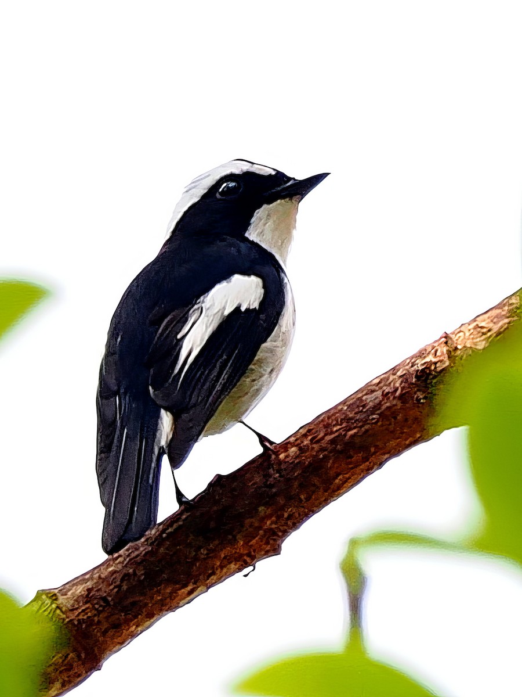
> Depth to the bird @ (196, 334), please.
0.288m
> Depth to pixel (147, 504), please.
0.262m
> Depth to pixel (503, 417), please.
0.142m
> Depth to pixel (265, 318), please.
0.298m
